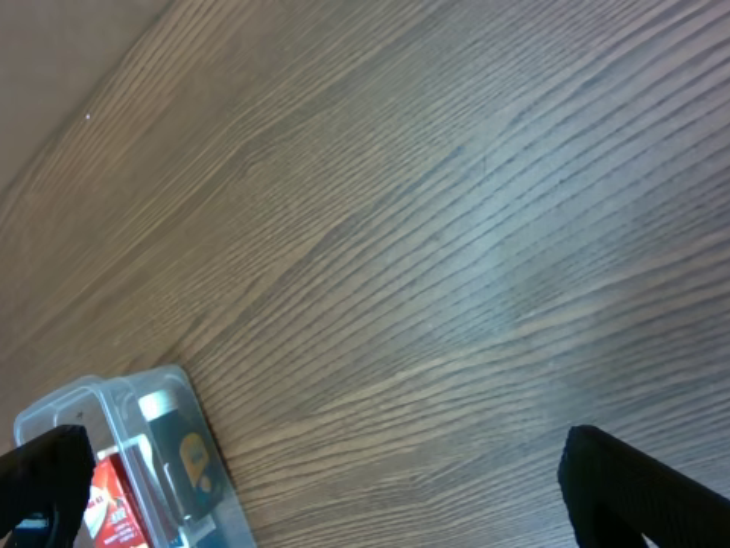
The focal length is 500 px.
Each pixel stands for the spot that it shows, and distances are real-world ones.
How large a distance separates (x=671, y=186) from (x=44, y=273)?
23.08 inches

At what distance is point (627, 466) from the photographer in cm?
7.8

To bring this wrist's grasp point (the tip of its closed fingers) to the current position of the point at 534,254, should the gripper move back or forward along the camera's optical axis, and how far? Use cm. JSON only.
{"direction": "forward", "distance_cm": 23.4}

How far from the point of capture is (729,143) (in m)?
0.286

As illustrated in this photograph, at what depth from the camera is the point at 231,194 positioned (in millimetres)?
416

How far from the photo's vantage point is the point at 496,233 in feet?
1.105

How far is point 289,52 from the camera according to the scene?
0.383 meters

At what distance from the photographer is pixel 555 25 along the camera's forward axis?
0.312 metres

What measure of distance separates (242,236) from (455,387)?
21.1 cm

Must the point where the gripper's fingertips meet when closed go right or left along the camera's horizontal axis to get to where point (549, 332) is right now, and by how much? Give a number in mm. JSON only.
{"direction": "right", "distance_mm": 127}

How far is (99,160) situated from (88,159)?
1.6cm

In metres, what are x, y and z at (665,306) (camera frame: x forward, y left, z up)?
(0.304, -0.175, -0.019)

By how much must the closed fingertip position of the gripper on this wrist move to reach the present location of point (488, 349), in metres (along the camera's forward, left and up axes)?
(0.251, -0.092, -0.017)

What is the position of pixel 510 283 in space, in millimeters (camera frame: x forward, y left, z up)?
(336, -95, -7)

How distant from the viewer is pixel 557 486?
33.7 cm

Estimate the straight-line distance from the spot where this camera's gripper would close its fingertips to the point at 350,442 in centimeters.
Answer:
31.5

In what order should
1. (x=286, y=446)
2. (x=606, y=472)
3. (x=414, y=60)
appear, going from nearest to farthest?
(x=606, y=472), (x=414, y=60), (x=286, y=446)

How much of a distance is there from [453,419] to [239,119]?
29.2 cm

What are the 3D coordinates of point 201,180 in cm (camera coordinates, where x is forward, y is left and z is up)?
(42.7, 14.6, 8.3)

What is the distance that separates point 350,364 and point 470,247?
129 mm

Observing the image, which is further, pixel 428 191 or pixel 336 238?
pixel 336 238

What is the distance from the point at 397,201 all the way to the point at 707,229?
183 mm

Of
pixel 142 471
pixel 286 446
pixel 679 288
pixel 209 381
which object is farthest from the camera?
pixel 209 381

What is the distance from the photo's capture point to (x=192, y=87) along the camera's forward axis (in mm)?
423

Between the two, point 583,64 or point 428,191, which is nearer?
point 583,64

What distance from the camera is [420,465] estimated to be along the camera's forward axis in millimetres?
372

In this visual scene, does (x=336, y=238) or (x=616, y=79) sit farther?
(x=336, y=238)
